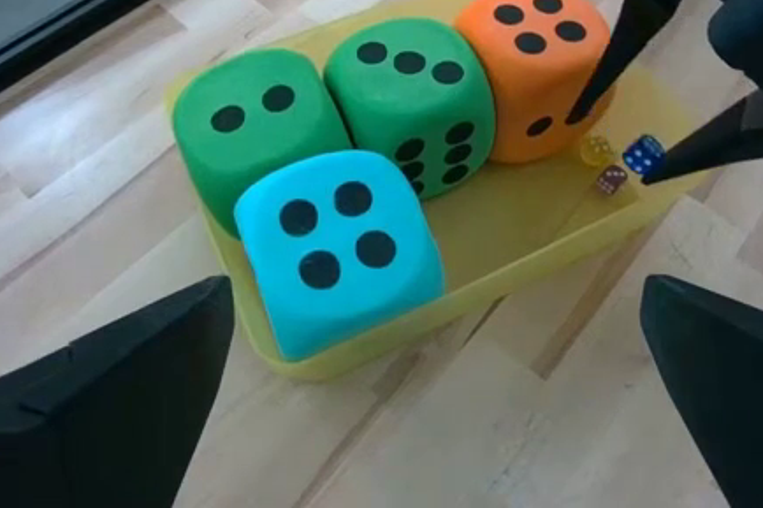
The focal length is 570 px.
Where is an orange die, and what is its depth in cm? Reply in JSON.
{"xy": [535, 44], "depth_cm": 30.9}
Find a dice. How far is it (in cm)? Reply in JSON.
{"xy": [406, 101], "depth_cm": 29.0}
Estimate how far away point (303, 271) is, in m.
0.237
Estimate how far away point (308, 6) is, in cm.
44.6
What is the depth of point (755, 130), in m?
0.228
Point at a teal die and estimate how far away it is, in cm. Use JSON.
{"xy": [336, 246], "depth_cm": 24.2}
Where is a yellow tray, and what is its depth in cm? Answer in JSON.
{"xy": [526, 234], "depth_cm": 34.1}
